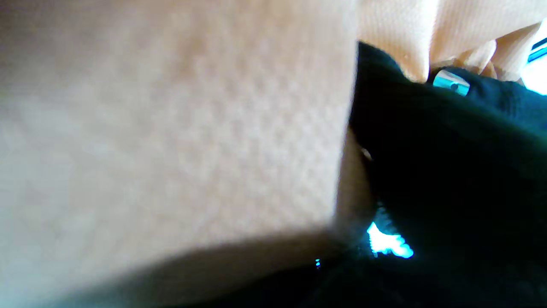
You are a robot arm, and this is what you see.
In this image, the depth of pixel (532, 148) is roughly 0.049 m.
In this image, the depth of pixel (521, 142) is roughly 0.051 m.
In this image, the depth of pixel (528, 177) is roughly 0.048 m.
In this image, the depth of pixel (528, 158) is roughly 0.049 m.
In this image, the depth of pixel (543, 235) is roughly 0.044 m.
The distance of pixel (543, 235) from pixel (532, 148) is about 0.018 m.
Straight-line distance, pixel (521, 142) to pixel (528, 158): 0.004 m.
